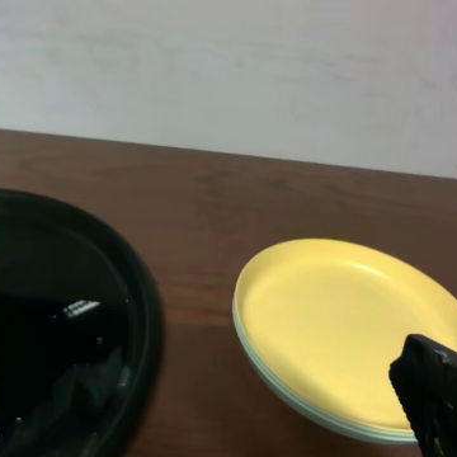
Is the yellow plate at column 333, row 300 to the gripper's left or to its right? Right.
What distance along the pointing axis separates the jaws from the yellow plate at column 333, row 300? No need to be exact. 225 millimeters.
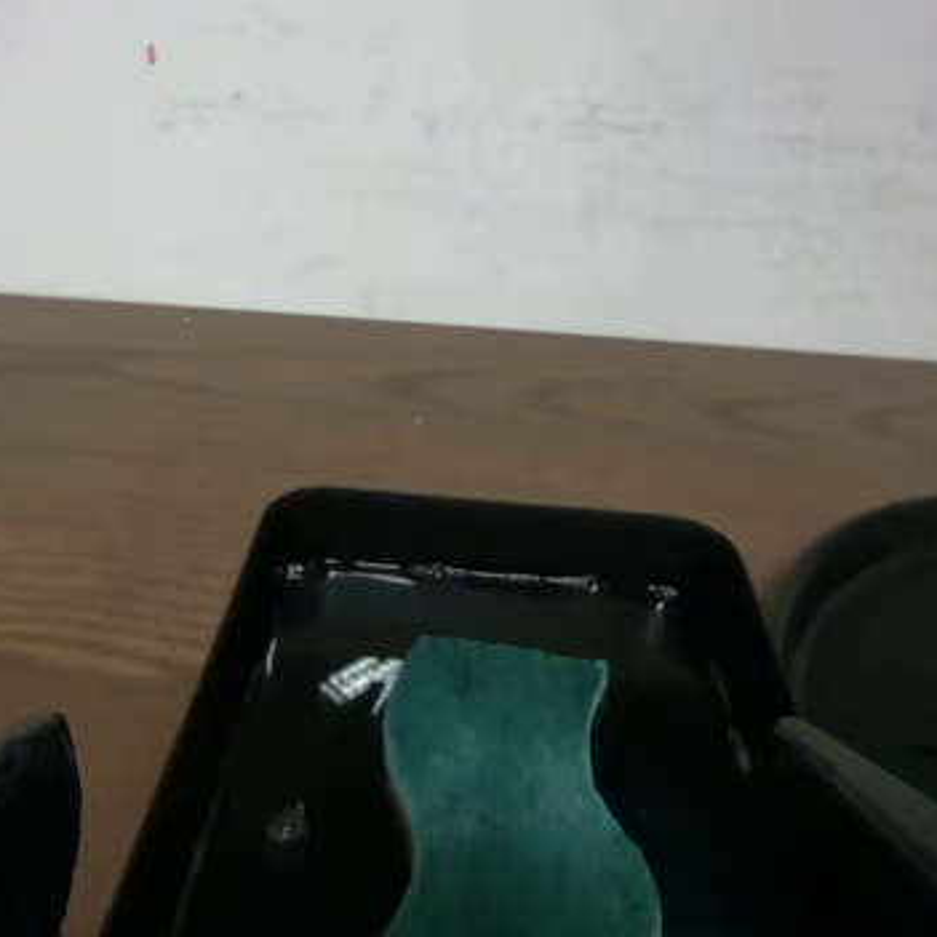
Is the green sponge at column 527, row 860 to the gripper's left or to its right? Right.
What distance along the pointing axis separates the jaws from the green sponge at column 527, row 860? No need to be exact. 89 millimeters.
